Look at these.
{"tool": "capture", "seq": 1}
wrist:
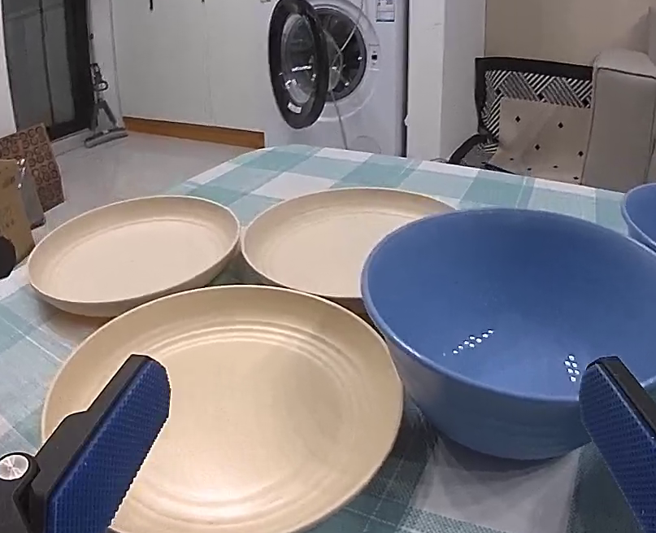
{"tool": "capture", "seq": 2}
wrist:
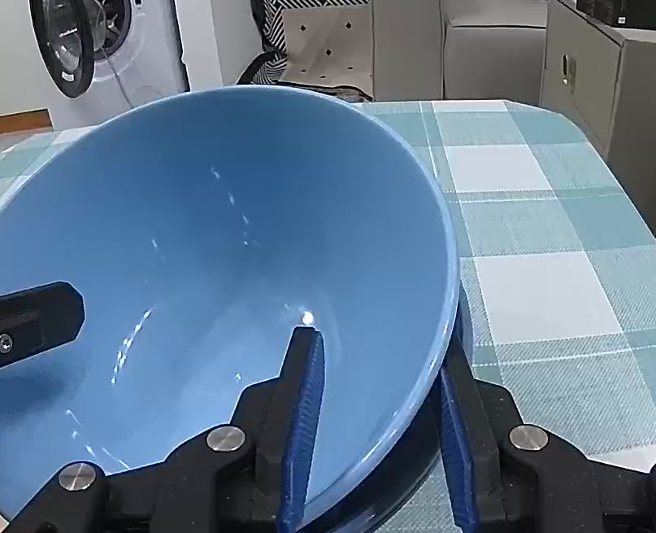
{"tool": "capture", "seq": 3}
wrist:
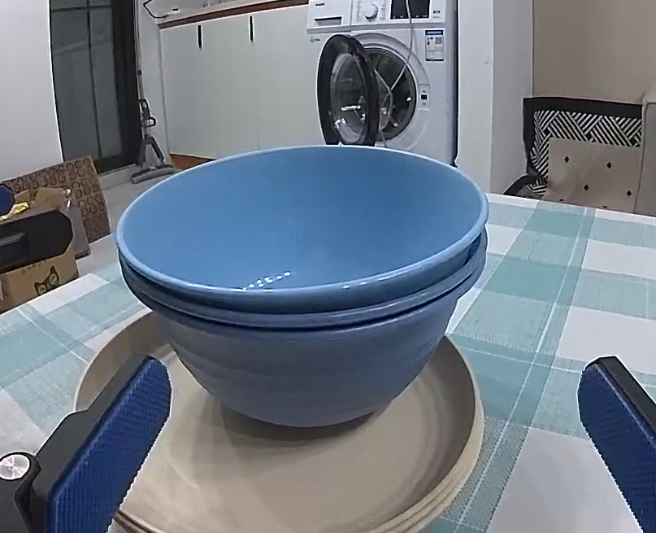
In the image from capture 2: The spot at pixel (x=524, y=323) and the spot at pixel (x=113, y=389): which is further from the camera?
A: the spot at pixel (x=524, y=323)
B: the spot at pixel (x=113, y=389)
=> A
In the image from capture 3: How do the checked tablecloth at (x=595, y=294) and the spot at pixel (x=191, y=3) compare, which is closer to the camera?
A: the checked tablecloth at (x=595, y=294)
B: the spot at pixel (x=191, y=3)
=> A
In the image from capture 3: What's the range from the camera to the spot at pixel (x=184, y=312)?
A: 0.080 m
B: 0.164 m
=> B
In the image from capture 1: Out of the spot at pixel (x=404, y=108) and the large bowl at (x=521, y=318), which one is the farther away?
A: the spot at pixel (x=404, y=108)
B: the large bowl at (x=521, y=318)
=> A
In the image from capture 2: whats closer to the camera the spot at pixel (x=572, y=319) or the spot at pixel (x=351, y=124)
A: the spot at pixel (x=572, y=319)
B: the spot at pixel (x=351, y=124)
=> B
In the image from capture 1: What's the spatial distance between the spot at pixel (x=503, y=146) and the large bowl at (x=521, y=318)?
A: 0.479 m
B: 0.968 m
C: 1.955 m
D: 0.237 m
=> C
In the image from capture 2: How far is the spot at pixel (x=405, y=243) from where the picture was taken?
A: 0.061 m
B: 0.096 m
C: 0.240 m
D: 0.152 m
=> D
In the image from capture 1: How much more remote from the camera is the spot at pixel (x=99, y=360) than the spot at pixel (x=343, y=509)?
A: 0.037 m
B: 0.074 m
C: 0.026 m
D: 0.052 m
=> B
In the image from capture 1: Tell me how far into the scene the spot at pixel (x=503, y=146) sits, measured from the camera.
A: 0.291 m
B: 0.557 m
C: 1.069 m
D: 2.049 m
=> D
